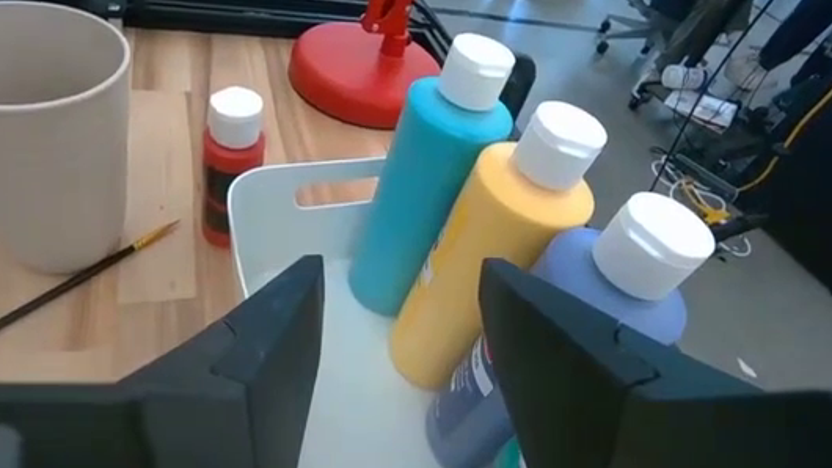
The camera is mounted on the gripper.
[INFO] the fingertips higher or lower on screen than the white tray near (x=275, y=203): Lower.
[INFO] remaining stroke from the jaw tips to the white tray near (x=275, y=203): 0.160 m.
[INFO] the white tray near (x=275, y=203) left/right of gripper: Left.
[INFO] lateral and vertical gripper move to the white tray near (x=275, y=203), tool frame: 0.058 m left, then 0.037 m down.
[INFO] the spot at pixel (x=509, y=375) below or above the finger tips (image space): Below.
